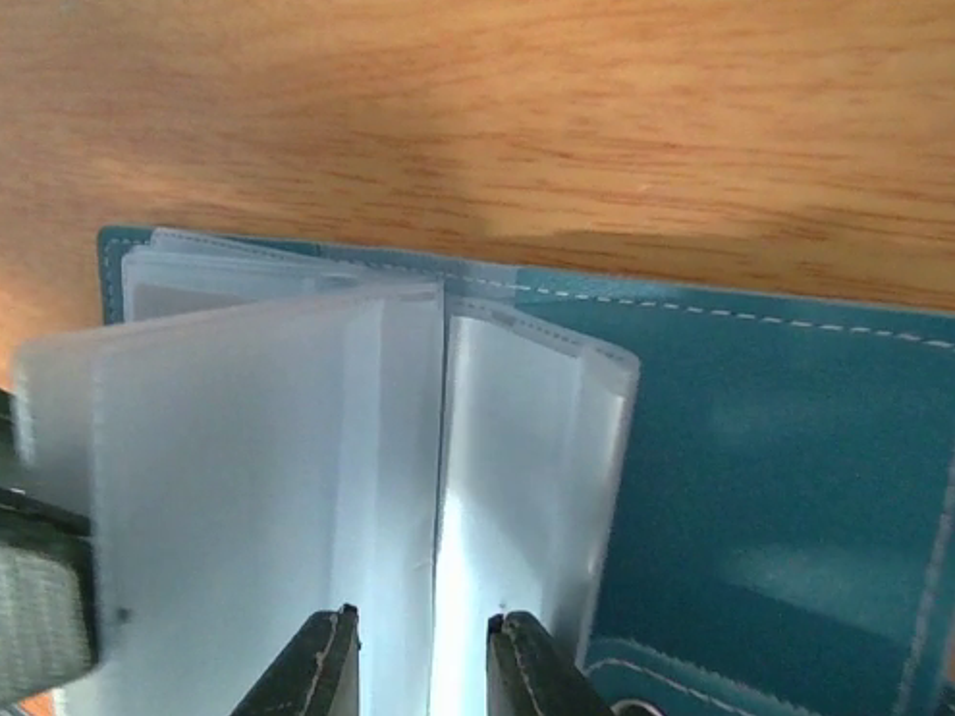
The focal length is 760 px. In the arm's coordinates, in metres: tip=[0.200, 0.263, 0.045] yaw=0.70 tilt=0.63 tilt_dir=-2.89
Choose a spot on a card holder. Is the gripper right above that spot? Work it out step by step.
Card holder: pixel (811, 460)
Where the gripper would land: (515, 576)
Gap right in the picture ≈ 0.038 m
Gap up in the picture ≈ 0.023 m
Picture right, in the arm's axes = (cos(yaw), sin(yaw)) = (cos(0.70), sin(0.70)) = (0.765, 0.644)
Picture up, in the arm's axes = (-sin(yaw), cos(yaw)) = (-0.644, 0.765)
Move = gap right × picture right + gap up × picture up = 0.038 × (0.765, 0.644) + 0.023 × (-0.644, 0.765) = (0.014, 0.042) m
Target = tip + move = (0.200, 0.263) + (0.014, 0.042) = (0.214, 0.305) m
Length of the move = √(0.014² + 0.042²) = 0.044 m
Lined up (within 0.02 m)? 0.044 ≥ 0.02, so no
